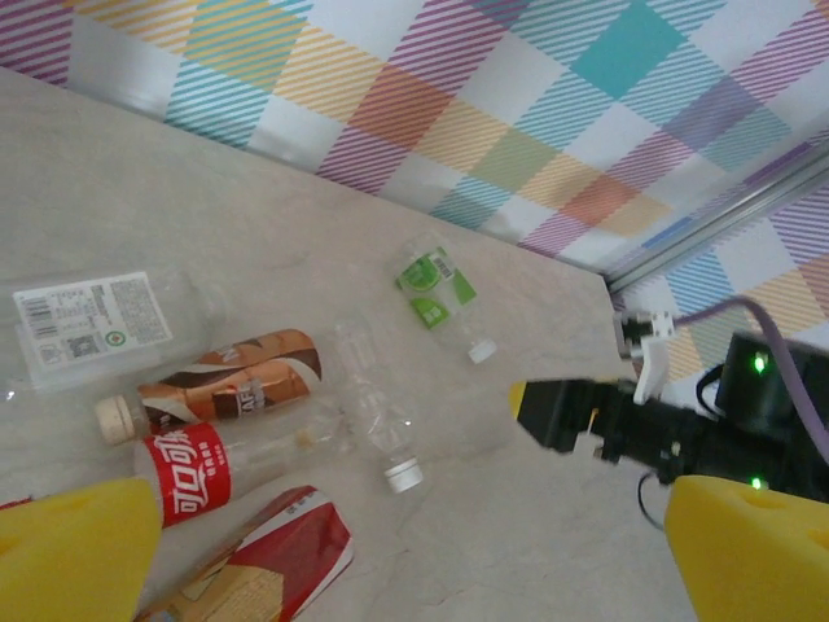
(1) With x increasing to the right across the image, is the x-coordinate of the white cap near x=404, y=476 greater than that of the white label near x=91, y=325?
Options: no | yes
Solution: yes
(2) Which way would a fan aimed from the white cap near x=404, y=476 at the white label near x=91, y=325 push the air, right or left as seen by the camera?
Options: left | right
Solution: left
